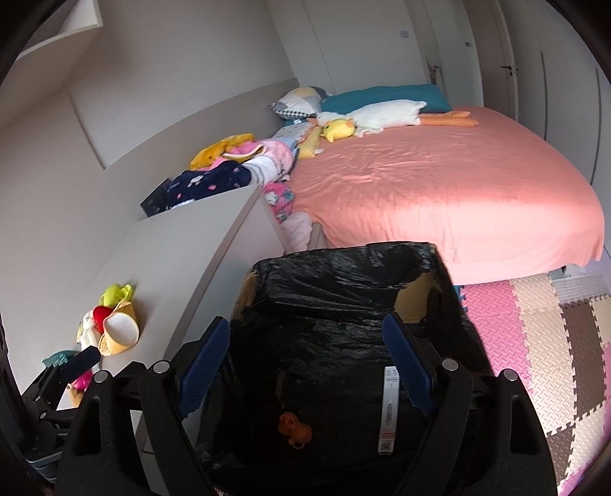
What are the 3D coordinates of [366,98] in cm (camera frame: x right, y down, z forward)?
(44.8, -118.3, 141.3)

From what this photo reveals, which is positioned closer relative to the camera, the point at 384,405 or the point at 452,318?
the point at 452,318

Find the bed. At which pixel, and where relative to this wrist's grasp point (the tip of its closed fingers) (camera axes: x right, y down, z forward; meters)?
(439, 183), offset (0.499, -0.312, 0.619)

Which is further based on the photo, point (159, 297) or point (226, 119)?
point (226, 119)

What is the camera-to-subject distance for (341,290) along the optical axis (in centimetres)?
40.9

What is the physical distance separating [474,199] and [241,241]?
76.6 centimetres

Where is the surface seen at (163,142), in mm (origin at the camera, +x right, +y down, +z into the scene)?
(-553, -442, 701)

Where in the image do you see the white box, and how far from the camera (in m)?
(390, 412), 0.317 m

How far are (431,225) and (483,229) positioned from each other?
211 mm

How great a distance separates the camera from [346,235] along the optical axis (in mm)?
846

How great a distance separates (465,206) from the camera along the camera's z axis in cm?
66.3

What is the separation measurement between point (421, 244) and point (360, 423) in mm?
322

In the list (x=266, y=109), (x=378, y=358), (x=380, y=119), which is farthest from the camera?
(x=266, y=109)

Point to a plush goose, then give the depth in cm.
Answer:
[382, 115], 123.8 cm

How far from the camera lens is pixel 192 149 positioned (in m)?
0.86

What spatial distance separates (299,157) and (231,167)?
68.3 centimetres

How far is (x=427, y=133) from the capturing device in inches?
42.95

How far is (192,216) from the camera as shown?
0.46m

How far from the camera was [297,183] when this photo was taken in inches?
39.59

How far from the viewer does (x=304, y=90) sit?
164.0 centimetres
